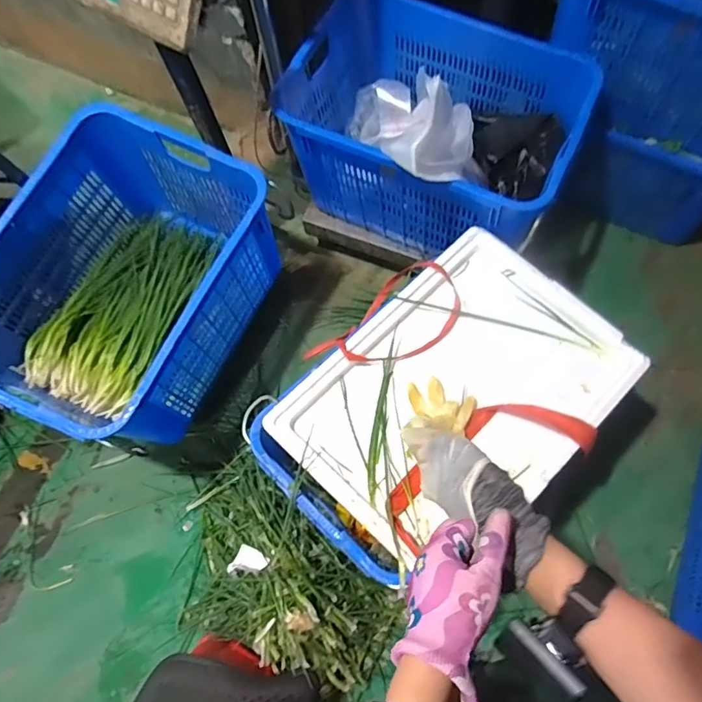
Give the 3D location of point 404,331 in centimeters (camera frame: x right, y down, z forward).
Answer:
(11.4, -2.7, 98.0)

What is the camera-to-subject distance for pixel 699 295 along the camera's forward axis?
52.30 inches

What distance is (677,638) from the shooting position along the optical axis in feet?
0.970

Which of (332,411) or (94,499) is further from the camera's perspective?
(94,499)

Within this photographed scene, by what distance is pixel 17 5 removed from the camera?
5.461 feet

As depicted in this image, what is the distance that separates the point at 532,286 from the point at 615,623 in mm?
769

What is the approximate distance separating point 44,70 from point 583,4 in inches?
59.04

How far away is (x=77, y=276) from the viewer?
1281mm

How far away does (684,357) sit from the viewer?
1.250 meters

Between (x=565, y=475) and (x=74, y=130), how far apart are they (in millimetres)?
1277

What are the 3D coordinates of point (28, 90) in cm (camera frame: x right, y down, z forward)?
(-91.4, -72.6, 173.3)

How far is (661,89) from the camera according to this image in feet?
3.609

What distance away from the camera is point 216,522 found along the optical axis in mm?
1154

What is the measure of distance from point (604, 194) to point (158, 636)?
156.8 centimetres

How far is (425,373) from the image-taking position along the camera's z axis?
3.088ft

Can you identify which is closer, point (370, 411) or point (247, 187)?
point (370, 411)

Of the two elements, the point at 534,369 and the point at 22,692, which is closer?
the point at 534,369

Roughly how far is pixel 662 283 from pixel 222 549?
1.367 metres

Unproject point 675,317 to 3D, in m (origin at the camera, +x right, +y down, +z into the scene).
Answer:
(0.927, -0.088, 1.310)

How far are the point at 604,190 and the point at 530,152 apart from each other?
315 mm

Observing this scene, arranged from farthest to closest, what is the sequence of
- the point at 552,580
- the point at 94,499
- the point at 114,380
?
the point at 94,499 > the point at 114,380 > the point at 552,580

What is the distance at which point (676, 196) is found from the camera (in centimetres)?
131.7

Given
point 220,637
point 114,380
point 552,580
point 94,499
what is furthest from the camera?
point 94,499
